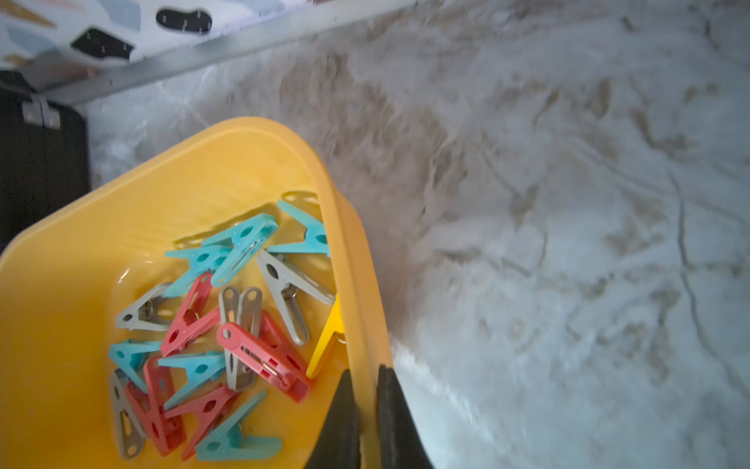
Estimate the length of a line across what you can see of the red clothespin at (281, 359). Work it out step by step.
Actual size ≈ 5.1 cm
Edge pixels: (241, 327), (311, 383)
Size in pixels = √((311 - 241)² + (383 - 327)²) = 90 px
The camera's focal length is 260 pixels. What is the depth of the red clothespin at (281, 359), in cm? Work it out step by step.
Distance from the camera = focal length × actual size / size in pixels = 260 × 5.1 / 90 = 14.7 cm
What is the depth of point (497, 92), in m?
0.147
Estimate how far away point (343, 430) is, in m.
0.066
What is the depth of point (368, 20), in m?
0.170
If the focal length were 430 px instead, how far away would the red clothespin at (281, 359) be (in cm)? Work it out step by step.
Distance from the camera = focal length × actual size / size in pixels = 430 × 5.1 / 90 = 24.4 cm
